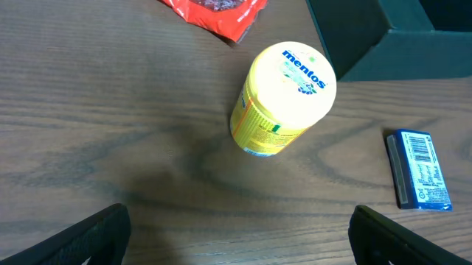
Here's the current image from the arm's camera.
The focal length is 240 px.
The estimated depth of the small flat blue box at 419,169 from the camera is 22.0 cm.
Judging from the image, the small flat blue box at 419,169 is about 7.5 cm long.
